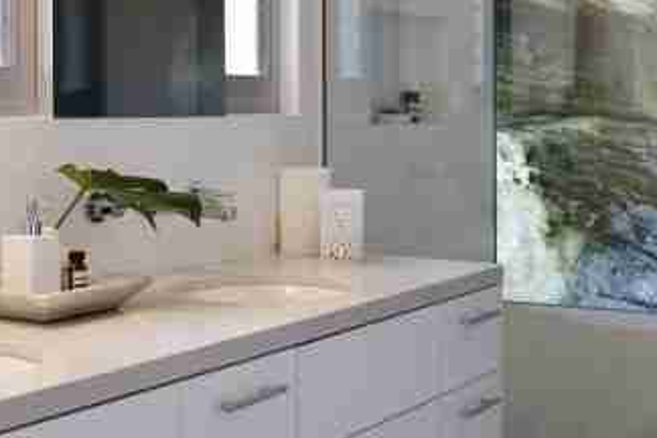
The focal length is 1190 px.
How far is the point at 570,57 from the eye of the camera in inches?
110

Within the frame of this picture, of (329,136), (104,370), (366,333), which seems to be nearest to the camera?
(104,370)

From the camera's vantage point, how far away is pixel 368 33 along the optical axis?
3026 millimetres

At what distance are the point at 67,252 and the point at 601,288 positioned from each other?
1333mm

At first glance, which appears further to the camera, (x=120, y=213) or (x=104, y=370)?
(x=120, y=213)

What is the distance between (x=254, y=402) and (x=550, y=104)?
131 cm

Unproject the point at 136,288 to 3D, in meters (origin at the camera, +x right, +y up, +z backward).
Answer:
(-0.33, -0.12, -2.07)

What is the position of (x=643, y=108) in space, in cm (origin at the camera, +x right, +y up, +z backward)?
(74, 26, -272)

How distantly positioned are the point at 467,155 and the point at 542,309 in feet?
1.38

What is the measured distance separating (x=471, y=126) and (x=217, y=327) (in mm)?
1232

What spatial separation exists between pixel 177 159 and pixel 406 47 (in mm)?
735

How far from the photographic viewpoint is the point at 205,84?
2.61 metres

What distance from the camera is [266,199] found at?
2.86 m

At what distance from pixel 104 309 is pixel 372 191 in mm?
1107

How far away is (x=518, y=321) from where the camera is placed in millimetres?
2881

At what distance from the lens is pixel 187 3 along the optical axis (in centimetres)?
255

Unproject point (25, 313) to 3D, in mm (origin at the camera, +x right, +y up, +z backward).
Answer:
(-478, -147, -1919)

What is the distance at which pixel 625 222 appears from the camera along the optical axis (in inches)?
110

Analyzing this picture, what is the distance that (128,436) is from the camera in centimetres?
159

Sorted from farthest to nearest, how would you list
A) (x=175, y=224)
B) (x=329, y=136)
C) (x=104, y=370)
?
1. (x=329, y=136)
2. (x=175, y=224)
3. (x=104, y=370)

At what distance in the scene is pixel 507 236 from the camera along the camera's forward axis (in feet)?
9.58

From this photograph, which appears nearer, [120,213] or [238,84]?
[120,213]

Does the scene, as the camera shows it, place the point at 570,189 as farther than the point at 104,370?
Yes
